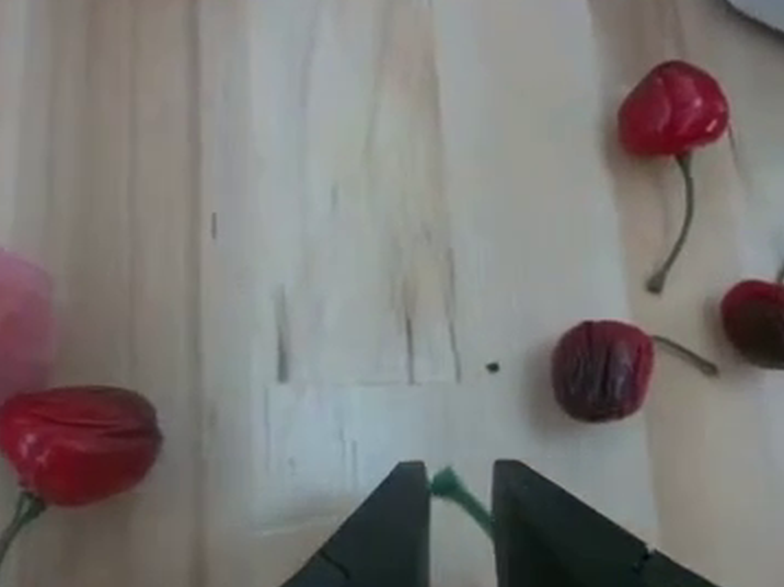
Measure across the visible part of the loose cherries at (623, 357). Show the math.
Physical span ≈ 1.8 cm
Endpoints: (605, 319), (644, 400)
Span in pixels = √((644 − 605)² + (400 − 319)²) = 90 px
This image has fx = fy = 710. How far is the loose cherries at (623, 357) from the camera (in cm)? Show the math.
Depth = focal length × physical span / span in pixels = 710 × 1.8 / 90 = 14.2 cm
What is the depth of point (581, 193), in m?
0.171
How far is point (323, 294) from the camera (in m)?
0.146
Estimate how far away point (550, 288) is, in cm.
16.3
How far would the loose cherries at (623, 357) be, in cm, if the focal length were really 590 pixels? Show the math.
Depth = focal length × physical span / span in pixels = 590 × 1.8 / 90 = 11.8 cm
